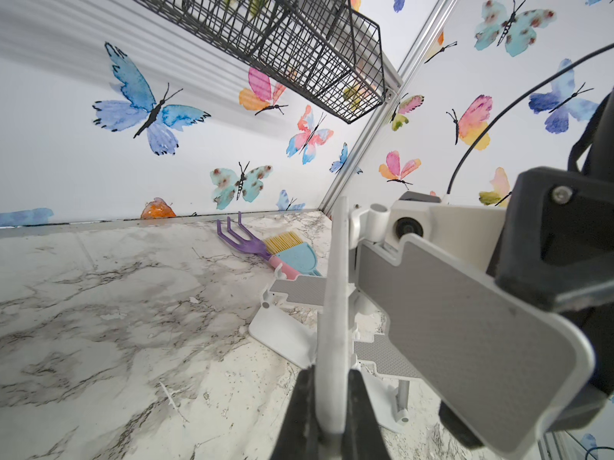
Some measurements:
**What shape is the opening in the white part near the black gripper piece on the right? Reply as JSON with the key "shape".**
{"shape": "round"}

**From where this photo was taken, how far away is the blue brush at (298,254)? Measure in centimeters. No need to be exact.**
approximately 55 cm

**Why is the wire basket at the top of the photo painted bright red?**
The wire basket isn't red; it is black.

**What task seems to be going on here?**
Handling a white and grey folding stand

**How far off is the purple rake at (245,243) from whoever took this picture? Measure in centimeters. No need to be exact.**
approximately 49 cm

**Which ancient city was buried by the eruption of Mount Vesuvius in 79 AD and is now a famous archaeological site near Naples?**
The city was Pompeii.

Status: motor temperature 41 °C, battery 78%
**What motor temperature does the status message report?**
The motor temperature is reported as 41 °C.

